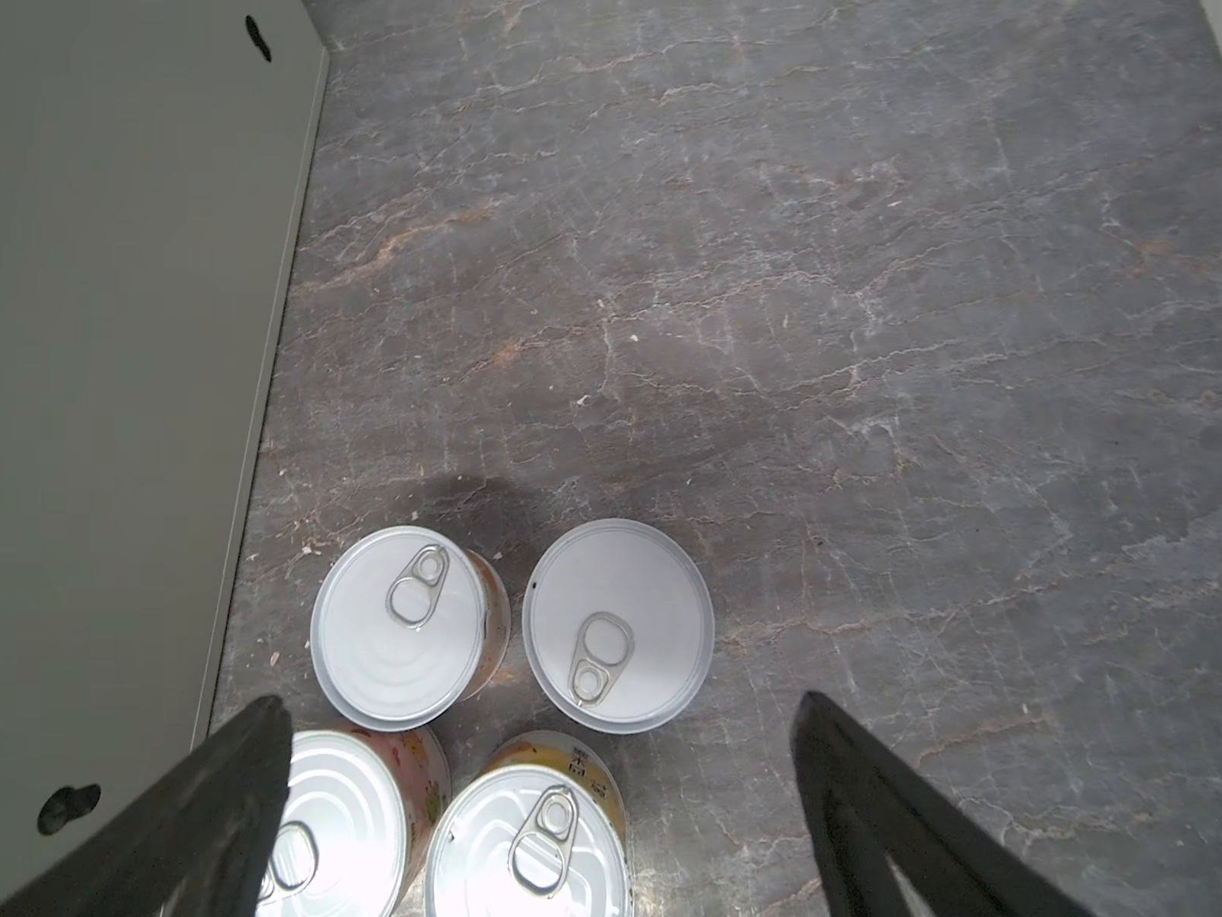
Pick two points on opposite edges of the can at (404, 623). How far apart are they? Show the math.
True size ≈ 7.5 cm
Opposite edges: (356, 543), (452, 703)
Size in pixels = √((452 - 356)² + (703 - 543)²) = 187 px
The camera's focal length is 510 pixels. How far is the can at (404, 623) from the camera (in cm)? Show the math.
Distance = focal length · true size / size in pixels = 510 · 7.5 / 187 = 20.5 cm
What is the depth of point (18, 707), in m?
0.183
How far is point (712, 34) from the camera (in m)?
0.363
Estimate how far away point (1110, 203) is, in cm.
29.2
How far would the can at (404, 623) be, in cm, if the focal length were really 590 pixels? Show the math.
Distance = focal length · true size / size in pixels = 590 · 7.5 / 187 = 23.7 cm
